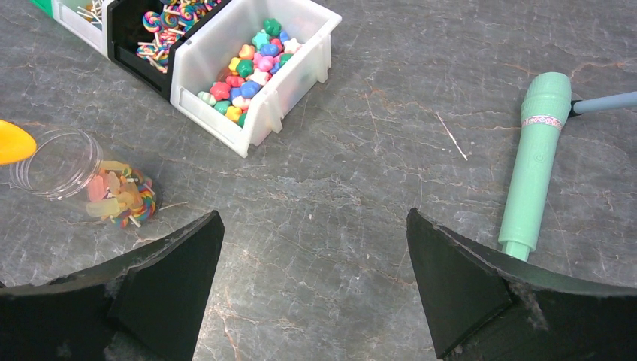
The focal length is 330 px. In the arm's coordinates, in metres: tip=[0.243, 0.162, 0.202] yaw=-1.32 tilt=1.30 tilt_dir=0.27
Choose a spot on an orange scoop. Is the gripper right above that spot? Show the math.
Orange scoop: at (16, 141)
Going straight down, the gripper lands at: (326, 274)
Gap right in the picture ≈ -0.216 m
Gap up in the picture ≈ 0.074 m
Picture right, in the arm's axes = (cos(yaw), sin(yaw)) = (cos(-1.32), sin(-1.32)) = (0.248, -0.969)
Picture up, in the arm's axes = (-sin(yaw), cos(yaw)) = (0.969, 0.248)
Move = gap right * picture right + gap up * picture up = -0.216 * (0.248, -0.969) + 0.074 * (0.969, 0.248) = (0.018, 0.228) m
Target = tip + move = (0.243, 0.162) + (0.018, 0.228) = (0.261, 0.390) m
Length of the move = sqrt(0.018^2 + 0.228^2) = 0.229 m
Lined up (within 0.02 m)? 0.229 >= 0.02, so no
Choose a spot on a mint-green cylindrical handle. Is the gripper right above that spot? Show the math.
Mint-green cylindrical handle: at (547, 99)
Going straight down, the gripper lands at: (326, 274)
Gap right in the picture ≈ 0.236 m
Gap up in the picture ≈ 0.173 m
Picture right, in the arm's axes = (cos(yaw), sin(yaw)) = (cos(-1.32), sin(-1.32)) = (0.248, -0.969)
Picture up, in the arm's axes = (-sin(yaw), cos(yaw)) = (0.969, 0.248)
Move = gap right * picture right + gap up * picture up = 0.236 * (0.248, -0.969) + 0.173 * (0.969, 0.248) = (0.226, -0.186) m
Target = tip + move = (0.243, 0.162) + (0.226, -0.186) = (0.469, -0.024) m
Length of the move = sqrt(0.226^2 + (-0.186)^2) = 0.293 m
Lined up (within 0.02 m)? 0.293 >= 0.02, so no
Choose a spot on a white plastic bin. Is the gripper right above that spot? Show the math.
White plastic bin: at (308, 22)
Going straight down, the gripper lands at: (326, 274)
Gap right in the picture ≈ -0.017 m
Gap up in the picture ≈ 0.279 m
Picture right, in the arm's axes = (cos(yaw), sin(yaw)) = (cos(-1.32), sin(-1.32)) = (0.248, -0.969)
Picture up, in the arm's axes = (-sin(yaw), cos(yaw)) = (0.969, 0.248)
Move = gap right * picture right + gap up * picture up = -0.017 * (0.248, -0.969) + 0.279 * (0.969, 0.248) = (0.266, 0.086) m
Target = tip + move = (0.243, 0.162) + (0.266, 0.086) = (0.509, 0.248) m
Length of the move = sqrt(0.266^2 + 0.086^2) = 0.280 m
Lined up (within 0.02 m)? 0.280 >= 0.02, so no
